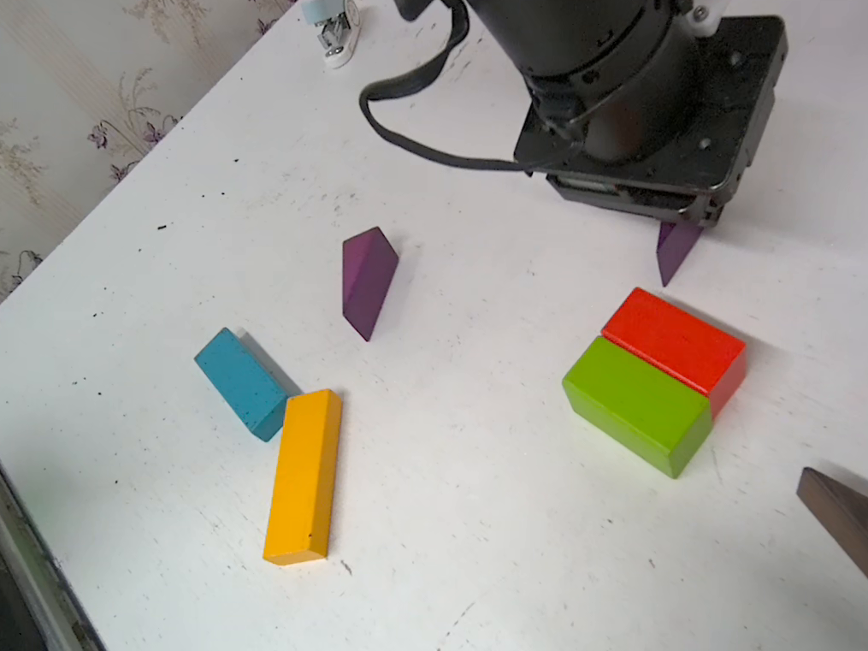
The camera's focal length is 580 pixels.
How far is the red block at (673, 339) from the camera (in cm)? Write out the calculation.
True span ≈ 6.0 cm
Edge pixels: (622, 303), (729, 378)
Span in the image = √((729 − 622)² + (378 − 303)²) = 131 px
Depth = focal length × true span / span in the image = 580 × 6.0 / 131 = 26.6 cm
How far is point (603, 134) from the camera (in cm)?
22.2
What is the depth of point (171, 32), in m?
0.60
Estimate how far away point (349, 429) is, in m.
0.34
